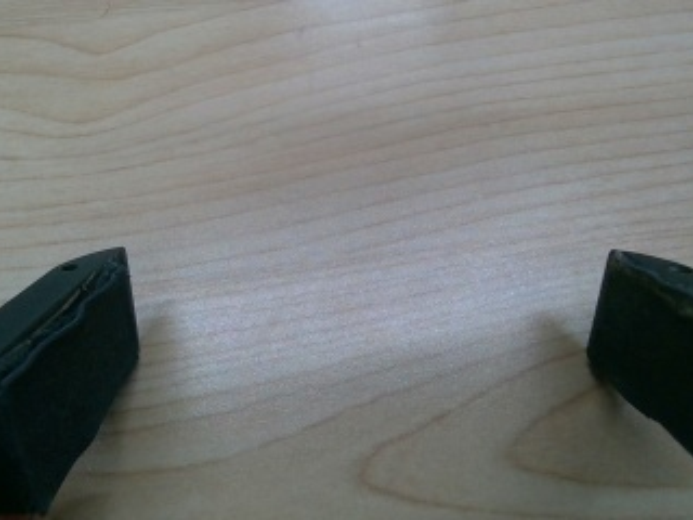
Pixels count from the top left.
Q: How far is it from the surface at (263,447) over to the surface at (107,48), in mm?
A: It's about 151 millimetres.
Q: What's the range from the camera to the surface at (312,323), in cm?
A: It's 12.7 centimetres away.
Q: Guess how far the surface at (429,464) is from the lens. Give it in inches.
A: Roughly 4.5 inches.
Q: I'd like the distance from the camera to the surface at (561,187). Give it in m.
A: About 0.150 metres from the camera.
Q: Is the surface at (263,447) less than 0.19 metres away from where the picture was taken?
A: Yes.
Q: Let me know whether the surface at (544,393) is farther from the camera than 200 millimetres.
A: No.
